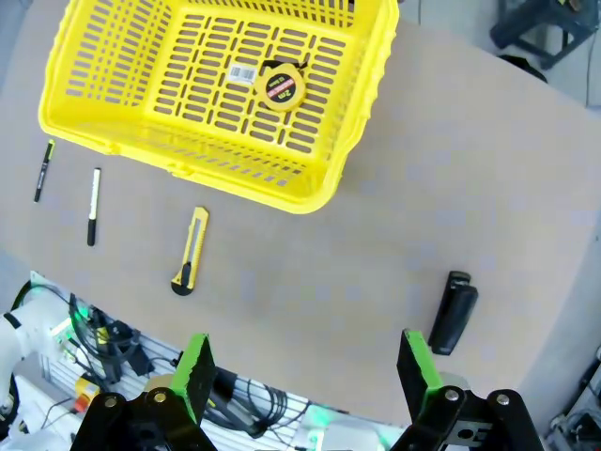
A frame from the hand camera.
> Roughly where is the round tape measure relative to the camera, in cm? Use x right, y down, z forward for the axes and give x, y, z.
-2.7, -18.5, 40.9
